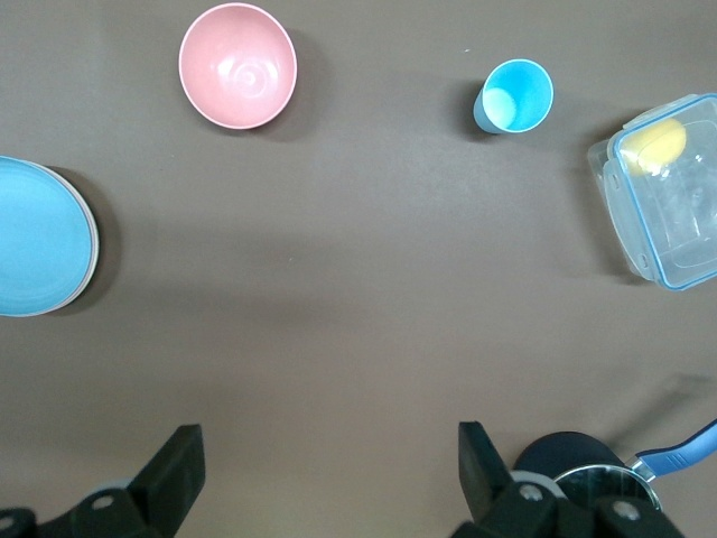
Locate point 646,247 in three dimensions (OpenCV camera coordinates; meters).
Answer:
(0.330, -0.027, 0.496)

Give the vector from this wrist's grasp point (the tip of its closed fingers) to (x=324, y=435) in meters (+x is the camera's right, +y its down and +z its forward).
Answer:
(-0.042, 0.176, 0.455)

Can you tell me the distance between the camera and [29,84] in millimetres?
541

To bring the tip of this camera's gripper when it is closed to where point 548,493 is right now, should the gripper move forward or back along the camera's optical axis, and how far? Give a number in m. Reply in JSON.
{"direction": "back", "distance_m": 0.060}

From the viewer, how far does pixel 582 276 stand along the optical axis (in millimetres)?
579

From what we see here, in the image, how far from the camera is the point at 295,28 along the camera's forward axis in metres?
0.529

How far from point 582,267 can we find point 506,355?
0.156 metres

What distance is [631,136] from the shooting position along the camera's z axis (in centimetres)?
48.1

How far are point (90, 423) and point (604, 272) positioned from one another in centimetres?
74.8

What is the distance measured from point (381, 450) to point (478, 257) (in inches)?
12.10

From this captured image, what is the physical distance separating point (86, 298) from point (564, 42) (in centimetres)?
70.5

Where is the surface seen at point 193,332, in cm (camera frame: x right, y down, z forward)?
(-23.1, 8.5, 59.4)

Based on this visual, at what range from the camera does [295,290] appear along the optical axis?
0.583m

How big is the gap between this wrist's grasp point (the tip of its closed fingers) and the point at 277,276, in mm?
432

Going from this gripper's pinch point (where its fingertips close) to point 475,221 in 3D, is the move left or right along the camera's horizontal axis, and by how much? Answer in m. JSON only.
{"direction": "right", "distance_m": 0.160}

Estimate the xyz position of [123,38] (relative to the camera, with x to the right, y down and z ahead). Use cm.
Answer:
(-29.4, -28.8, 53.2)

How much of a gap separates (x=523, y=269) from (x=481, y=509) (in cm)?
49.9

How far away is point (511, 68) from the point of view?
1.581 feet

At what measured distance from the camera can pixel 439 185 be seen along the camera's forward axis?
1.838 ft

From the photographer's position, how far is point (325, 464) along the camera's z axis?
627 mm

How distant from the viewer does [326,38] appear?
0.531 meters

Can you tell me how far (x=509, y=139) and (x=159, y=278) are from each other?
49.4 centimetres

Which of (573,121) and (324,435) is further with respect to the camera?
(324,435)

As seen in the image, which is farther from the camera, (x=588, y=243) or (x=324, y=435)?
(x=324, y=435)
